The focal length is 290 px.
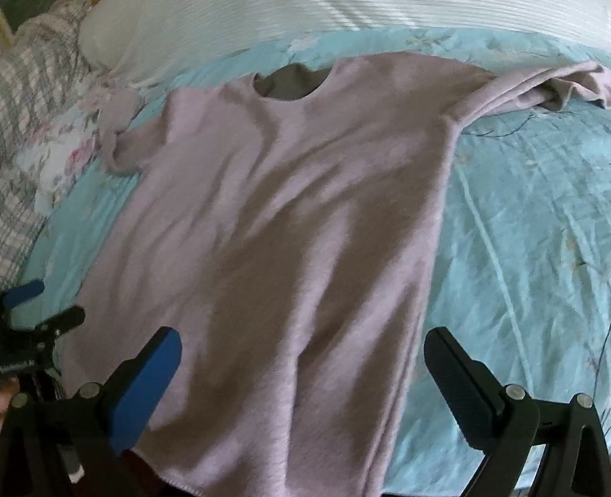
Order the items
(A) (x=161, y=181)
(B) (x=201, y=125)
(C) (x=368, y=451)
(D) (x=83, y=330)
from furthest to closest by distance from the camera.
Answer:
(B) (x=201, y=125), (A) (x=161, y=181), (D) (x=83, y=330), (C) (x=368, y=451)

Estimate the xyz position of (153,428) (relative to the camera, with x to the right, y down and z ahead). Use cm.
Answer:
(-13.0, 15.4, 19.0)

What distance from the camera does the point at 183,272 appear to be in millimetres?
263

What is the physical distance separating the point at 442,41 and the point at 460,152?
309 millimetres

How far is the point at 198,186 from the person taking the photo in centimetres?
33.2

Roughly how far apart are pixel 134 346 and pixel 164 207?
17.0cm

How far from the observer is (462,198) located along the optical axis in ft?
0.683

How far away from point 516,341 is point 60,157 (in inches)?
33.59

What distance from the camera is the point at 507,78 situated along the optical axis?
23.6cm

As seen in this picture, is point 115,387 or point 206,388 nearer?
point 115,387

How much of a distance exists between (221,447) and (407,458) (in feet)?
0.392

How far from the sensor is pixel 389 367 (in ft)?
0.501

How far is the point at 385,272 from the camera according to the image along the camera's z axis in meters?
0.186

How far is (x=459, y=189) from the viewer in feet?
0.703

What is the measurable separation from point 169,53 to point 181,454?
77.4 centimetres

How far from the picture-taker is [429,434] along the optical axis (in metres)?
0.127

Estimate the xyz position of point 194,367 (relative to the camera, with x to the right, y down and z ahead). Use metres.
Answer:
(-0.089, 0.096, 0.210)

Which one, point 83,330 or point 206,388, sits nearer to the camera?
point 206,388

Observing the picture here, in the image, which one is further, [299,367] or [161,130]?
[161,130]

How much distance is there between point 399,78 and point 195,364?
41.7 centimetres

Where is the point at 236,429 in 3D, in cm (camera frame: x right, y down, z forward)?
(-4.4, 11.6, 15.8)

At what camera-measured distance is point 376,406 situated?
0.144 metres

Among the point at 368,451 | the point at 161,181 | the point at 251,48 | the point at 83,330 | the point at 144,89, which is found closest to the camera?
the point at 368,451
